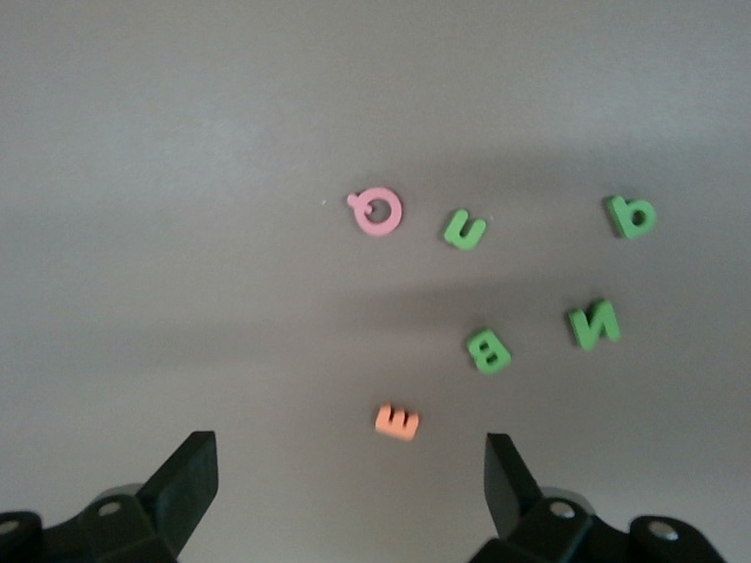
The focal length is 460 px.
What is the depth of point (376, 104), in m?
0.303
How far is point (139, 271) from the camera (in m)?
0.335
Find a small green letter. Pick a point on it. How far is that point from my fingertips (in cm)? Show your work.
Where the fingertips would meet: pixel (350, 458), depth ~ 16.4 cm
Small green letter: pixel (488, 352), depth ~ 34.1 cm
Forward = object depth - fingertip depth = 34.1 - 16.4 = 17.7 cm
Right of the fingertips ~ 9.2 cm
Down from the fingertips ~ -1.3 cm
Distance = sqrt(forward**2 + right**2 + down**2) = sqrt(17.7**2 + 9.2**2 + (-1.3)**2) = 20.0 cm
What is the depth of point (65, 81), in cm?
30.0
